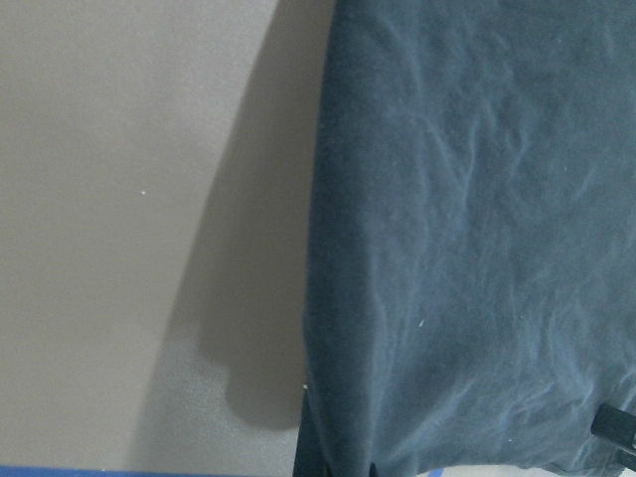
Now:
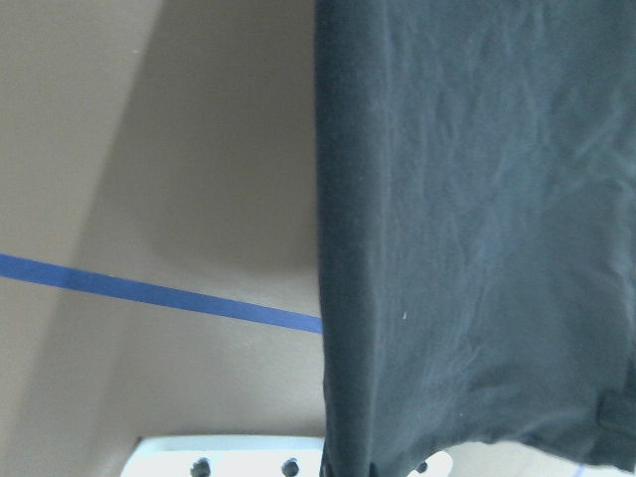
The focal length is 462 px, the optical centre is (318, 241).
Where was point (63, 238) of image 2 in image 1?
[30, 427]
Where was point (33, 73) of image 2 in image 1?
out of view
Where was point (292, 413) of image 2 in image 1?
out of view
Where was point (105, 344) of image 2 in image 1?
out of view
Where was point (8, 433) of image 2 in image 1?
out of view
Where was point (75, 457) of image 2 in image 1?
out of view
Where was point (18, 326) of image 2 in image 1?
out of view
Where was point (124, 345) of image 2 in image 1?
out of view
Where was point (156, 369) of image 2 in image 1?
out of view
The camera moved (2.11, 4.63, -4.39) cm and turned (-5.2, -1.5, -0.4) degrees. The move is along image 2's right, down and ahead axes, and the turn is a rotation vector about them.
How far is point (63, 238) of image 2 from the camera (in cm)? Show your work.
In image 1: (30, 427)
Lens distortion: small
With the camera's turn undone = (30, 427) rotated by (5.2, 1.5, 0.4) degrees = (54, 376)
Shift in y = 376 − 238 = 138 px
Pixels from centre = 376 − 241 = 135 px
Depth = (focal length × move down − pixels from centre × move ahead) / shift = (462 × 4.63 − 135 × (-4.39)) / 138 = (2139.06 − (-592.65)) / 138 = 2731.71 / 138 = 19.8 cm
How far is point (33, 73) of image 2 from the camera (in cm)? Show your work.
In image 1: out of view, so can't triangulate
Depth by eye ≈ 17.2 cm
